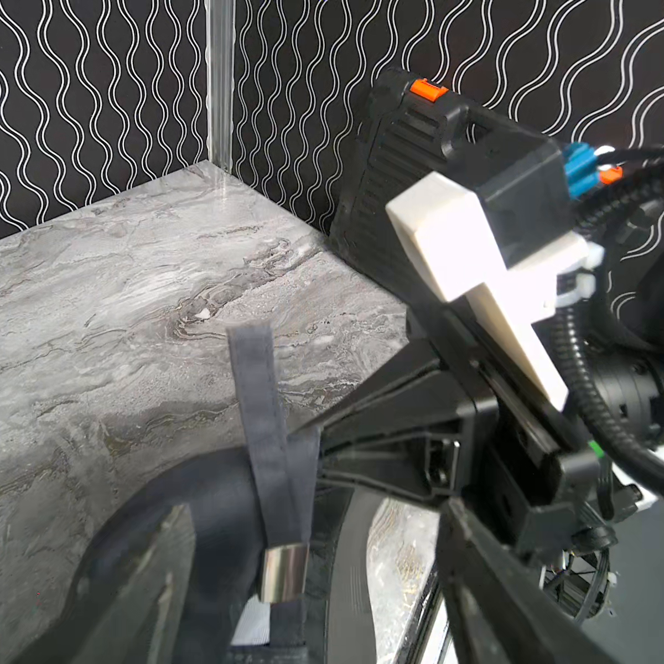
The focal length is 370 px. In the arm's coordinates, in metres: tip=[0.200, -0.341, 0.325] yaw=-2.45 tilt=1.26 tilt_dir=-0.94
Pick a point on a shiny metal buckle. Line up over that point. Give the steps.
Shiny metal buckle: pixel (283, 576)
Spot straight below the gripper: (278, 588)
Gap right in the picture ~ 0.002 m
Gap up in the picture ~ 0.004 m
Picture right, in the arm's axes = (cos(yaw), sin(yaw)) = (cos(-2.45), sin(-2.45)) = (-0.770, -0.638)
Picture up, in the arm's axes = (-sin(yaw), cos(yaw)) = (0.638, -0.770)
Move = gap right * picture right + gap up * picture up = 0.002 * (-0.770, -0.638) + 0.004 * (0.638, -0.770) = (0.001, -0.004) m
New position = tip + move = (0.200, -0.341) + (0.001, -0.004) = (0.201, -0.345) m
Distance to move = sqrt(0.001**2 + (-0.004)**2) = 0.004 m
Lined up already (within 0.02 m)? 0.004 < 0.02, so yes
